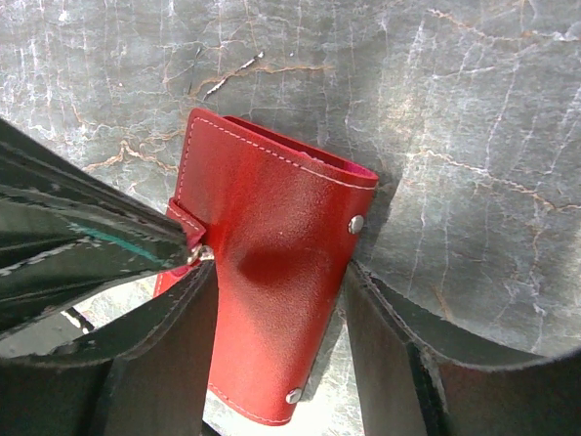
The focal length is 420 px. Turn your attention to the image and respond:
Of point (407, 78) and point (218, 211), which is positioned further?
point (218, 211)

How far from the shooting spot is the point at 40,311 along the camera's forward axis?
0.425 ft

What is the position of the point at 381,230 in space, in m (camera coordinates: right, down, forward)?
(0.031, 0.004, 0.145)

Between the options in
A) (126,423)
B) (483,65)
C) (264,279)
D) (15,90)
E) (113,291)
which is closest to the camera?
(126,423)

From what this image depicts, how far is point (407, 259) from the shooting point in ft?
0.466

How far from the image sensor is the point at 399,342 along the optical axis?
8.0 centimetres

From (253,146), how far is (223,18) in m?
0.062

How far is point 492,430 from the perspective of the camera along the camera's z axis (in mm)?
51

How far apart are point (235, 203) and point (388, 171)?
0.054m

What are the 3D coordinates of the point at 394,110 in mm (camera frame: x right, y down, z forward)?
(34, -35, 137)

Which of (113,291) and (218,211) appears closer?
(218,211)

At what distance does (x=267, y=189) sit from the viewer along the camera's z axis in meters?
0.142

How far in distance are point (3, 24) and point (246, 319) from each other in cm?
23.7

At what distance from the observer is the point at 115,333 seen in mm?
82

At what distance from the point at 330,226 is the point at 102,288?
0.259 ft

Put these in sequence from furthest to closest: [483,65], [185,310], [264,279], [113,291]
[113,291]
[264,279]
[483,65]
[185,310]

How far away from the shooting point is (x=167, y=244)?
14.2cm

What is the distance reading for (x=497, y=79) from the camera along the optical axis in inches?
4.76

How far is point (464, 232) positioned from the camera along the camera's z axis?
131 millimetres

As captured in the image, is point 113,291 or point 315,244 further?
point 113,291

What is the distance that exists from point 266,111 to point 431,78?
62 millimetres

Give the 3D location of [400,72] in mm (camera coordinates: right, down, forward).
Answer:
(35, -46, 134)

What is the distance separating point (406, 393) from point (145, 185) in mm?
166
